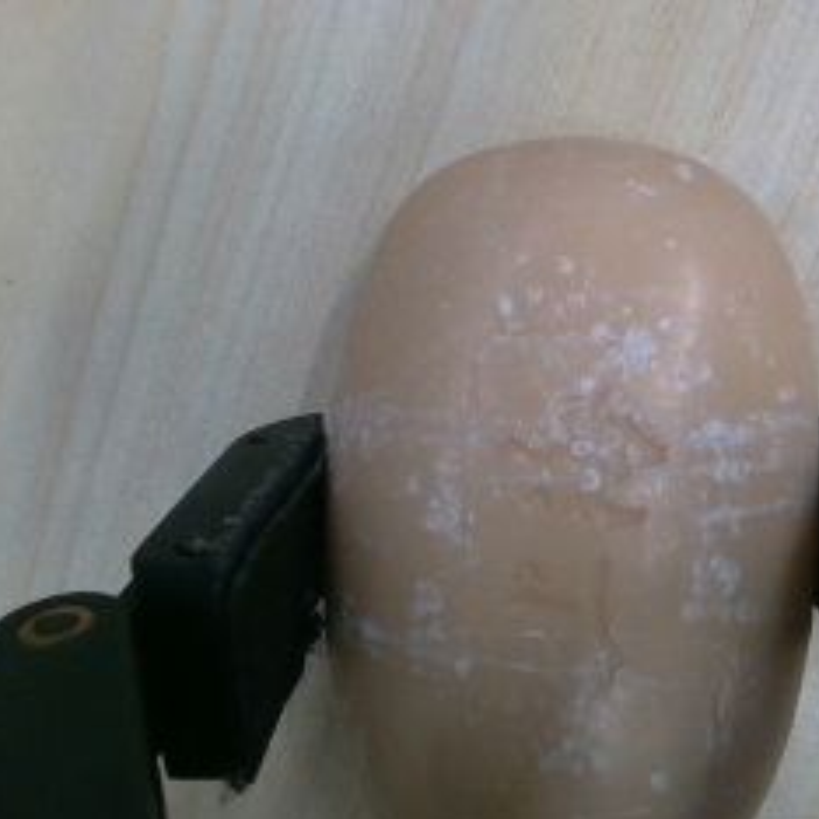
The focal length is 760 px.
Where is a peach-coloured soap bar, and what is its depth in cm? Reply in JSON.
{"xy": [575, 425], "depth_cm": 7.0}
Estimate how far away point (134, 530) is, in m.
0.11
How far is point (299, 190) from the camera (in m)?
0.11
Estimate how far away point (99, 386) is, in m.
0.11
